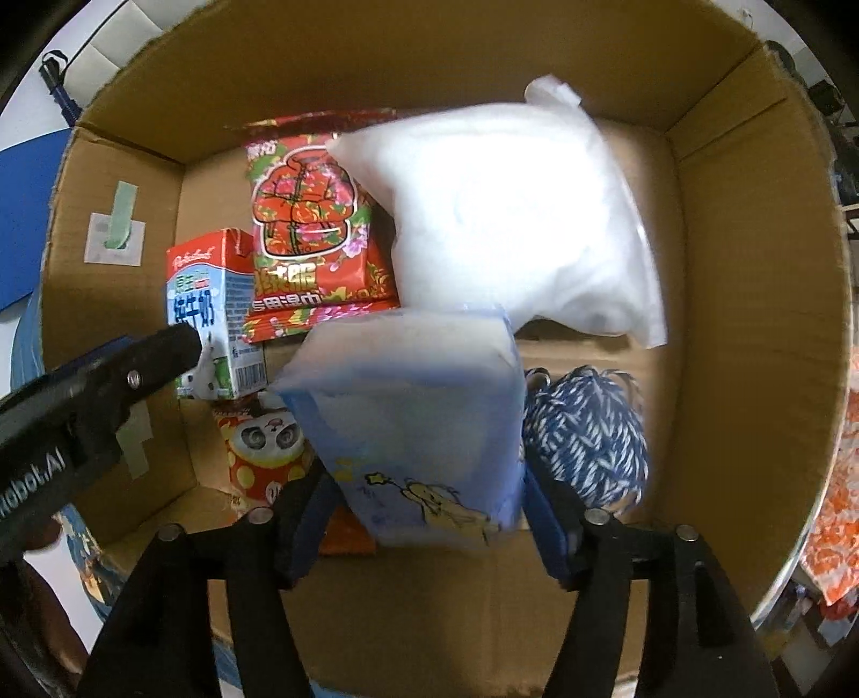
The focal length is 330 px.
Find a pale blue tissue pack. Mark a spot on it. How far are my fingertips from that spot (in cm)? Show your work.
Where the fingertips would meet: pixel (429, 455), depth ≈ 12.9 cm
Pale blue tissue pack: pixel (418, 418), depth ≈ 7.6 cm
Forward = object depth - fingertip depth = 7.6 - 12.9 = -5.3 cm
Right of the fingertips ≈ -0.3 cm
Down from the fingertips ≈ -2.4 cm
Straight-line distance = √(forward² + right² + down²) = √((-5.3)² + (-0.3)² + (-2.4)²) = 5.8 cm
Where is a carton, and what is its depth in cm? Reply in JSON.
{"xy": [214, 317], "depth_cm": 13.1}
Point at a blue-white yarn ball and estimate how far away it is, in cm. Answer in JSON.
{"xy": [590, 440], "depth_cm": 10.4}
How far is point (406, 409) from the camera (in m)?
0.075
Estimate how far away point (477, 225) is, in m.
0.089
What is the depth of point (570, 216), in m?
0.086
